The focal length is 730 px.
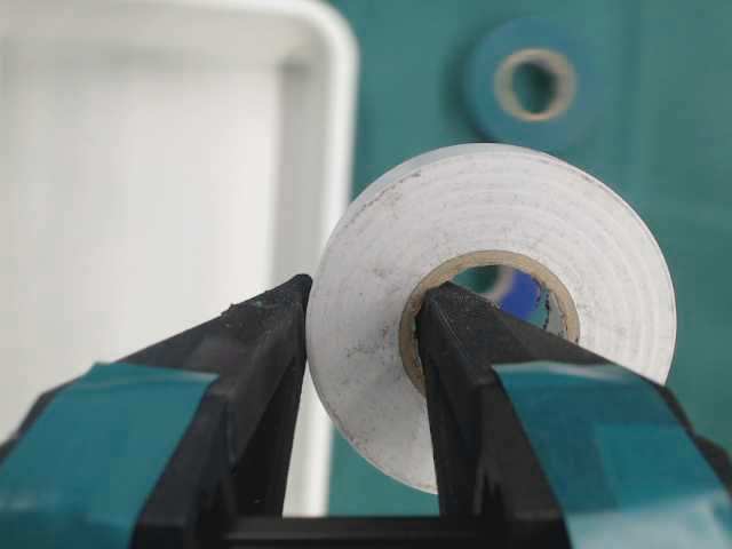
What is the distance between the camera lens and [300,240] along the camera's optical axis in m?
0.407

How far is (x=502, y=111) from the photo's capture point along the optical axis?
390mm

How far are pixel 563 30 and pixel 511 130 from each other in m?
0.060

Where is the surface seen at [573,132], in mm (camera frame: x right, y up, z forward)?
(117, 74, 390)

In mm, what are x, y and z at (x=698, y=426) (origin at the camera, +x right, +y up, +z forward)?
(42, -19, 89)

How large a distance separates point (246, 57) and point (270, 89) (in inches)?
0.86

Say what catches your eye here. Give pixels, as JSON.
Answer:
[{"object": "white tape roll", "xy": [480, 219]}]

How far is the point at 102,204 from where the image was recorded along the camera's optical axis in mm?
409

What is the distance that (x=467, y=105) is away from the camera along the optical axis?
1.332 feet

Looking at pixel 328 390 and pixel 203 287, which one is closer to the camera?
pixel 328 390

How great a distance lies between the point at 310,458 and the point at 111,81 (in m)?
0.234

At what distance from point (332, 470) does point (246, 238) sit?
0.467 ft

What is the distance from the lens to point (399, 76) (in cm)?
40.5

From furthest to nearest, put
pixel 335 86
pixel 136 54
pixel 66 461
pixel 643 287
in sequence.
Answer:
pixel 136 54, pixel 335 86, pixel 643 287, pixel 66 461

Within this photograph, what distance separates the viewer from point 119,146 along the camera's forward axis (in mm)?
408

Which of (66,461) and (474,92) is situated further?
(474,92)

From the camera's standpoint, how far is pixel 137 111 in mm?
406

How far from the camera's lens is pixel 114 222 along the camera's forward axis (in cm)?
41.0
